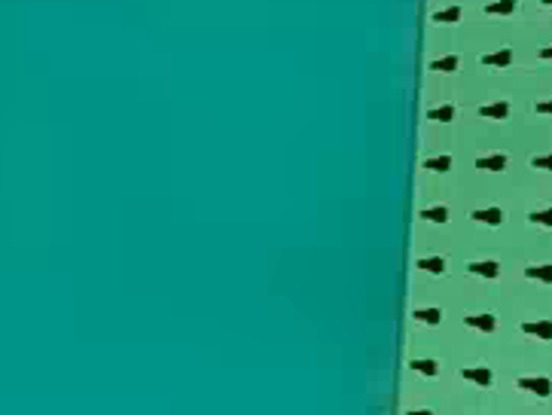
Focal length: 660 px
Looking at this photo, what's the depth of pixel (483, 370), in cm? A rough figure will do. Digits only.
65

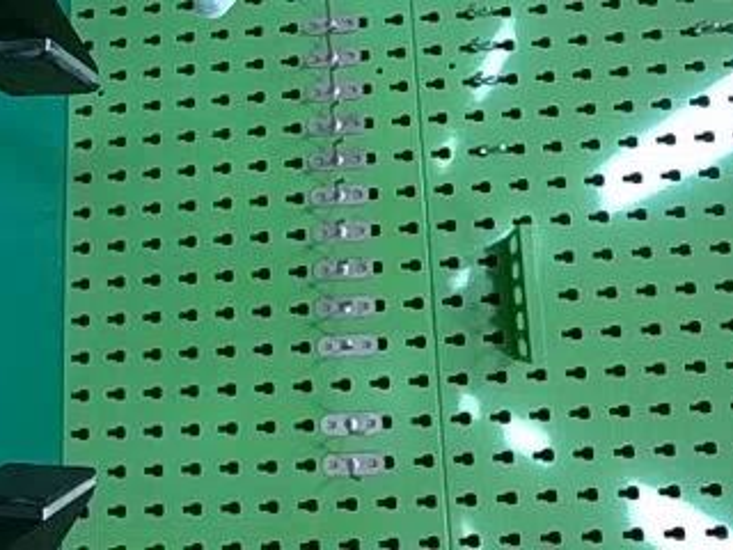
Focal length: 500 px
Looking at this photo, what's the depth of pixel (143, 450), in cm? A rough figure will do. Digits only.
63

